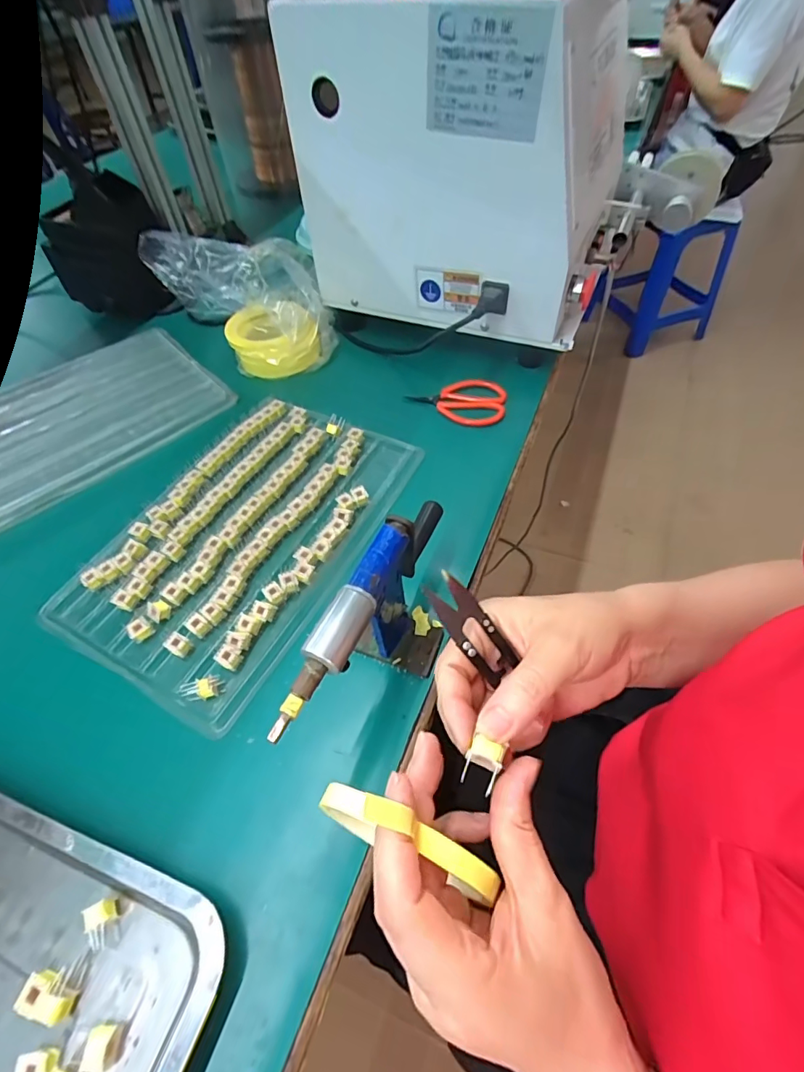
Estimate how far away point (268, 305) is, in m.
0.576
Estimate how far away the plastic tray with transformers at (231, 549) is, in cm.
44.8
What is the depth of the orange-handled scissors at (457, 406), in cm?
55.5
